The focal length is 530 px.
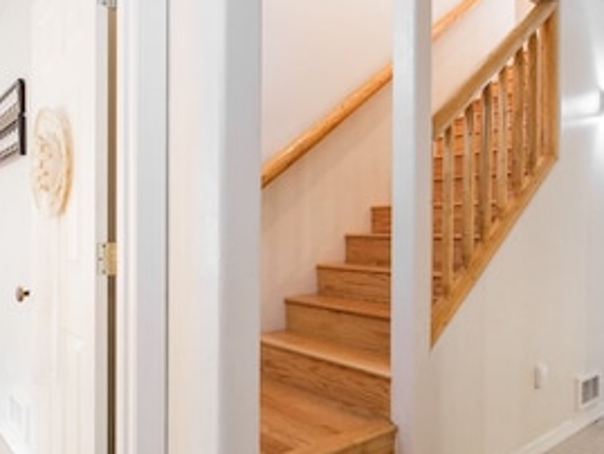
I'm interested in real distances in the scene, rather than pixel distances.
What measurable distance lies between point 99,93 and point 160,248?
0.47 meters

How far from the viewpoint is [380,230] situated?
3.24m

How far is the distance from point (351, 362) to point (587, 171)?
1.88 meters

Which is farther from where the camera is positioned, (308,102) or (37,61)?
(308,102)

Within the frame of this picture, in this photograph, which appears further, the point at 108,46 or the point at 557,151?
the point at 557,151

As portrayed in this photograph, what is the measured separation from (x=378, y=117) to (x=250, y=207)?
2.29 meters

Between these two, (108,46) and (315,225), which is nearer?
(108,46)

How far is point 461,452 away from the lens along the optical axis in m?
2.22

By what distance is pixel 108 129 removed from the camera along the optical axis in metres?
1.43

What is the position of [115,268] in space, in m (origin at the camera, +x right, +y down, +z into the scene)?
(-0.51, 0.11, 1.40)

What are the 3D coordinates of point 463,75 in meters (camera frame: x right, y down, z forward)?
(1.16, -1.11, 3.97)

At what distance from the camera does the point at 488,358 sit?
2.36 meters

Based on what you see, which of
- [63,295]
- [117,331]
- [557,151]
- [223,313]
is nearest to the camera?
[223,313]

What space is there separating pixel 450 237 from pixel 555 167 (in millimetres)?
914

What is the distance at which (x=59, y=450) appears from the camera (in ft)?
5.36

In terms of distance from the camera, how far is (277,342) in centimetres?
257

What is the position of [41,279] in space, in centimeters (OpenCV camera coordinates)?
(-94, 19, 183)

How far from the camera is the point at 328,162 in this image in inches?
122

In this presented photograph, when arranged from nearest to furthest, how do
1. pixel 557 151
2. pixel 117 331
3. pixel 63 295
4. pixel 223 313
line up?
pixel 223 313
pixel 117 331
pixel 63 295
pixel 557 151

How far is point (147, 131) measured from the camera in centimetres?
130

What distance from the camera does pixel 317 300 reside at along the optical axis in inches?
111

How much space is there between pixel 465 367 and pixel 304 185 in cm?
130

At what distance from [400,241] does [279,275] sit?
1.03 metres
